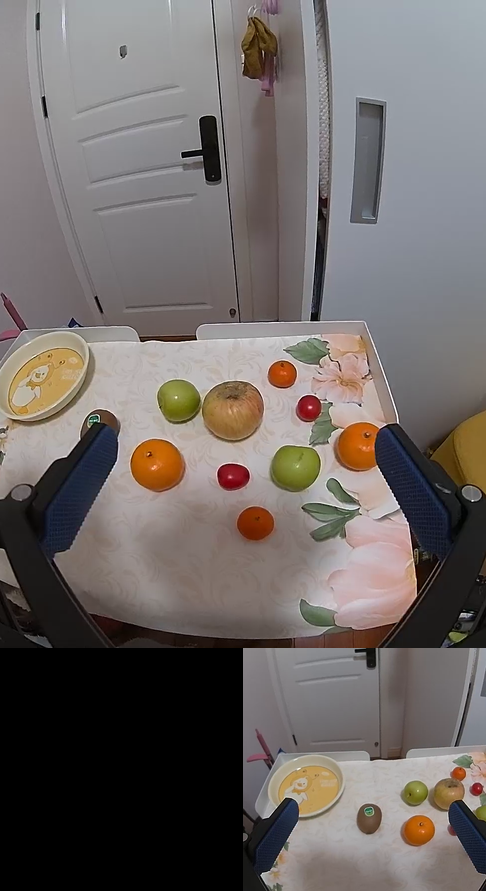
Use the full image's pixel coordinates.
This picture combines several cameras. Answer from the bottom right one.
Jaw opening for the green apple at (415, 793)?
Roughly 6.0 centimeters
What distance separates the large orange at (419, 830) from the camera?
Roughly 28.9 centimeters
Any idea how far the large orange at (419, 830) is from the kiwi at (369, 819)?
Roughly 9.8 centimeters
